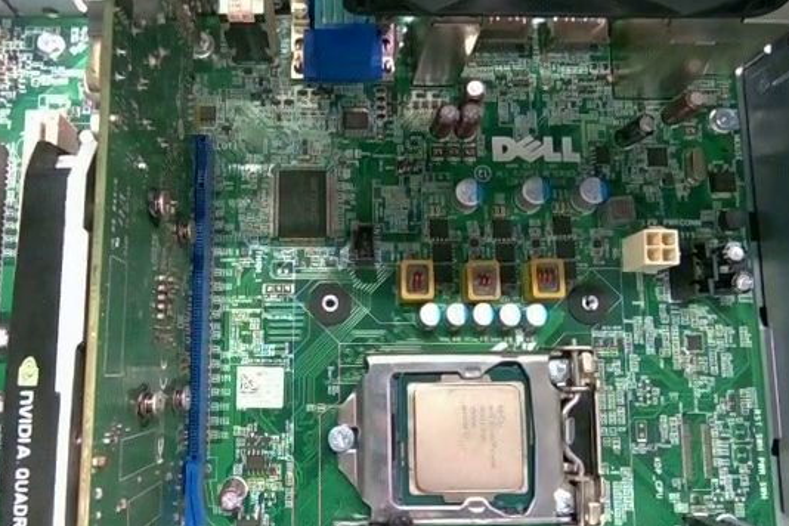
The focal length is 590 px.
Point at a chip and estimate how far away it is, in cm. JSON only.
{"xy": [303, 188], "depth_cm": 17.0}
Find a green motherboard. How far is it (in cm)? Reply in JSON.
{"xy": [340, 198], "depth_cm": 17.2}
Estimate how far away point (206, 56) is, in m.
0.18
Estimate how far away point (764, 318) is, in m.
0.18
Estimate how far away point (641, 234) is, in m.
0.16
